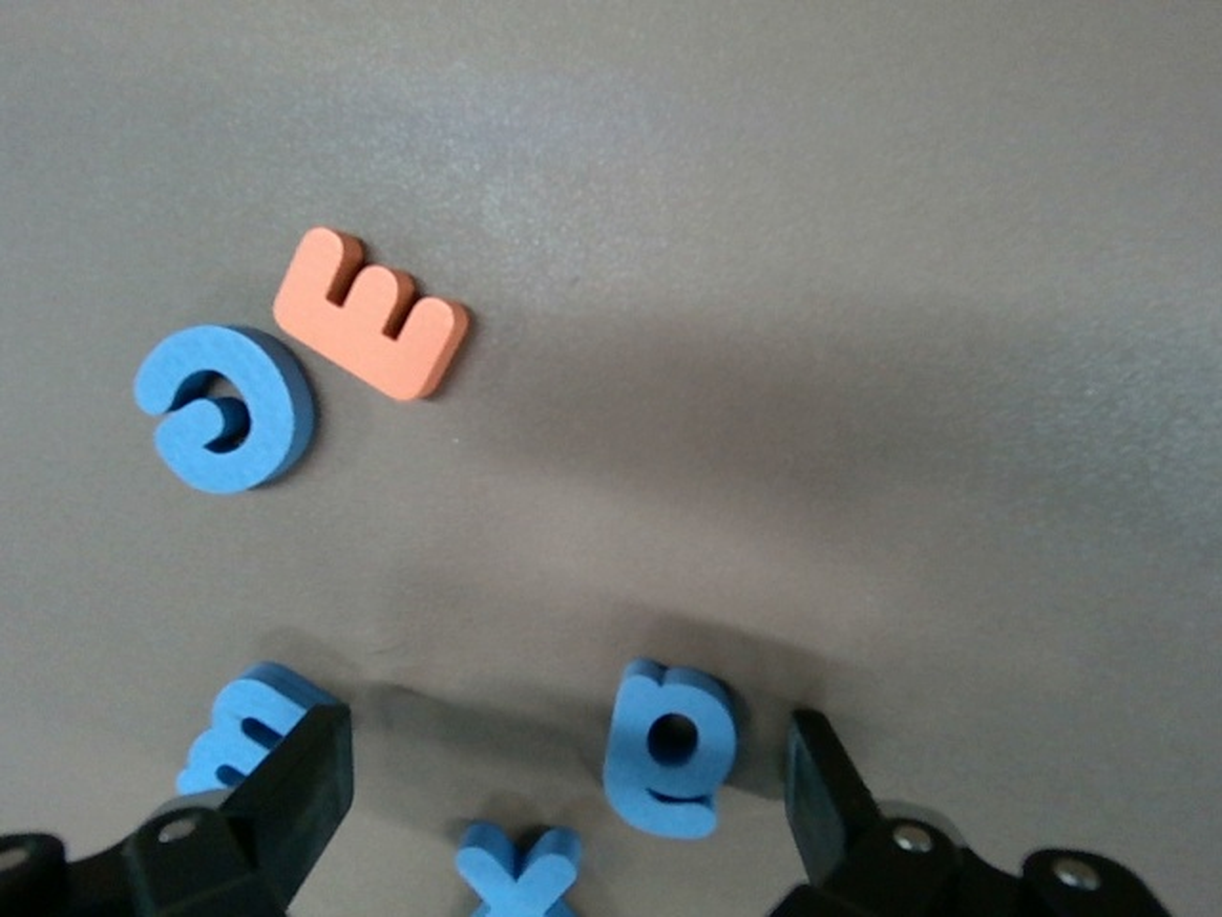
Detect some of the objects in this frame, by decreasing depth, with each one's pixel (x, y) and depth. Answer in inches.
1. blue foam letter: [252, 713], 6.0 in
2. blue foam letter: [508, 885], 6.0 in
3. blue foam letter: [673, 732], 5.8 in
4. blue foam letter: [214, 446], 5.7 in
5. orange foam letter: [361, 318], 5.2 in

